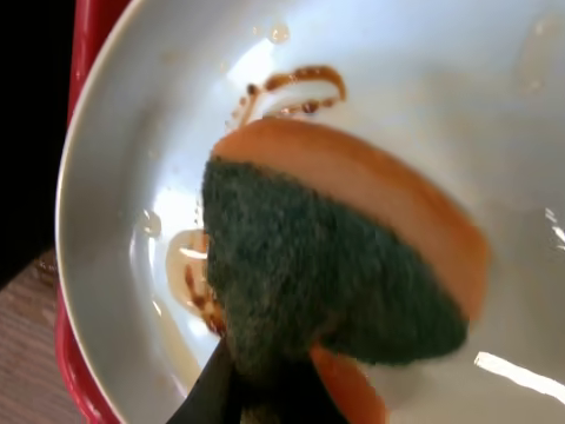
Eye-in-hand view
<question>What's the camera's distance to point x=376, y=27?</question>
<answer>Roughly 78mm.</answer>
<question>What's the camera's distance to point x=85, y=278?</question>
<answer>Roughly 101mm.</answer>
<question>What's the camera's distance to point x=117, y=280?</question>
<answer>Roughly 106mm.</answer>
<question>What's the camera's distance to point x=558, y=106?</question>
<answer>Roughly 78mm.</answer>
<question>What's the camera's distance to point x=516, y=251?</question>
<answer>Roughly 92mm.</answer>
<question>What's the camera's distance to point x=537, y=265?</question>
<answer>Roughly 92mm.</answer>
